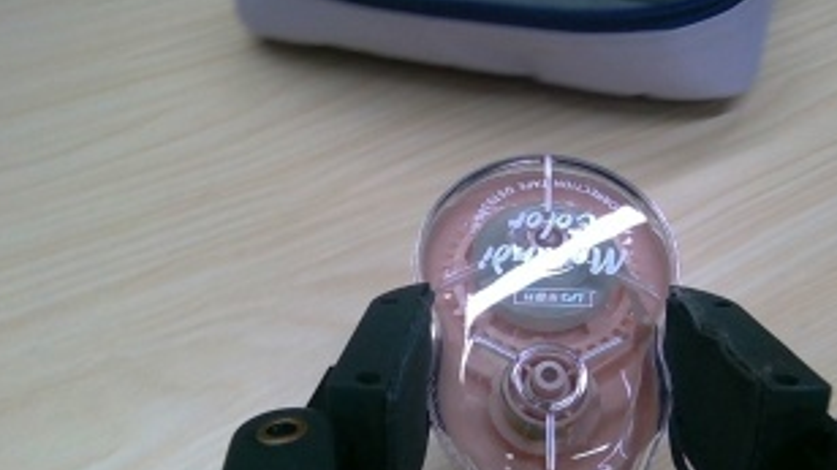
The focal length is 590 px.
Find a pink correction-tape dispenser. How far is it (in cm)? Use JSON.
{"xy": [544, 254], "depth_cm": 10.1}
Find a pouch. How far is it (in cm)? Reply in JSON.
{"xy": [659, 39], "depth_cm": 19.3}
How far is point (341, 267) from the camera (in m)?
0.188
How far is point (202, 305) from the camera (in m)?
0.179
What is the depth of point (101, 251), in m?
0.193
